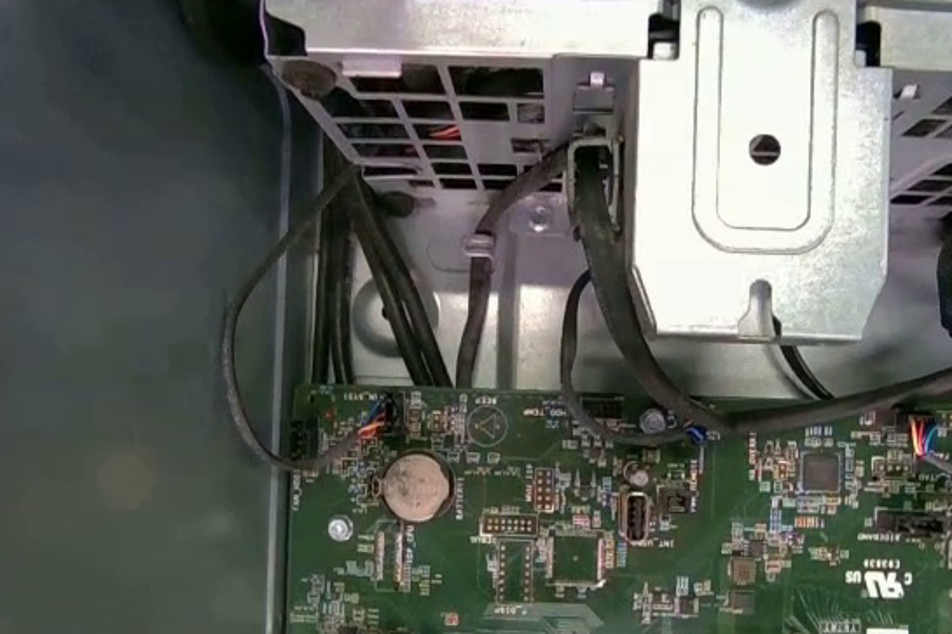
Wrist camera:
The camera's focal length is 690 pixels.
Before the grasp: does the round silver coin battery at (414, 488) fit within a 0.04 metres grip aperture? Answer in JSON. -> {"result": true}
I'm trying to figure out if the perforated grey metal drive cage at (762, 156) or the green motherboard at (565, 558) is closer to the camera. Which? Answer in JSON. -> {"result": "perforated grey metal drive cage"}
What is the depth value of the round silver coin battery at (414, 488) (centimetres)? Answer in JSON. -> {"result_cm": 20.5}
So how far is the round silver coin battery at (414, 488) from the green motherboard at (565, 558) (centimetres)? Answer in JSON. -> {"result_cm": 5.0}
